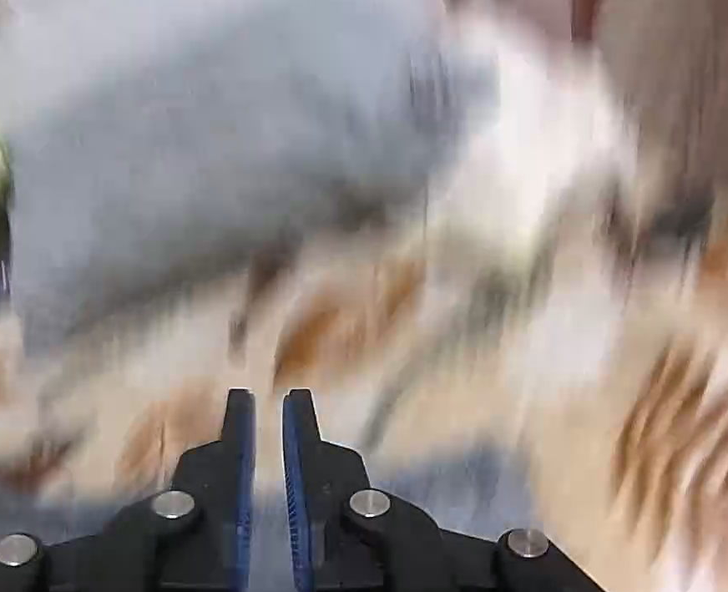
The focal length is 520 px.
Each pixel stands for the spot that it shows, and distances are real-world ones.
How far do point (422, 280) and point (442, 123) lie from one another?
0.154m

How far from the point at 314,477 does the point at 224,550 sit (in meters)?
0.026

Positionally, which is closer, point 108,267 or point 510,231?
point 510,231

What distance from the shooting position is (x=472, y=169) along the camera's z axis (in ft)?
1.552

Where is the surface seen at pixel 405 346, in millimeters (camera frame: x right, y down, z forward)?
(33, 40, 406)

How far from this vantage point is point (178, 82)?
0.581 m

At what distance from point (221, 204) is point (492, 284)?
279 mm

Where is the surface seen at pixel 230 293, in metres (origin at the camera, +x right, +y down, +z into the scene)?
(-0.146, -0.002, 0.549)

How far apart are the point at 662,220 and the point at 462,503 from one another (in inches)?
11.14

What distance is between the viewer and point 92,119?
59.1cm

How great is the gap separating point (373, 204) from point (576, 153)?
21.3 centimetres

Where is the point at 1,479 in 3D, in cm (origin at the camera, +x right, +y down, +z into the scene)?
(-32.2, 17.8, 36.4)

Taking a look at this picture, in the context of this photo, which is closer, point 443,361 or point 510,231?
point 443,361

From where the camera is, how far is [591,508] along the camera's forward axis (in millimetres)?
236

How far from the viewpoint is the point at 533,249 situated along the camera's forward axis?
408 millimetres

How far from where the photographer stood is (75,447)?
39.0 cm

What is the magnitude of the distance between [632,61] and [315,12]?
0.398 metres

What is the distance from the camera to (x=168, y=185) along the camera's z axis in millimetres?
519

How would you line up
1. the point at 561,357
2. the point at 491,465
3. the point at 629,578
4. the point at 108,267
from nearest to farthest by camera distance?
the point at 629,578
the point at 491,465
the point at 561,357
the point at 108,267

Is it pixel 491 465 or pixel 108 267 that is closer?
pixel 491 465

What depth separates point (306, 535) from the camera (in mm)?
80

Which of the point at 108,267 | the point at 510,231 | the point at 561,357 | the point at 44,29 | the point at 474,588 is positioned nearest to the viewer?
the point at 474,588

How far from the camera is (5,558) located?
5.7 centimetres
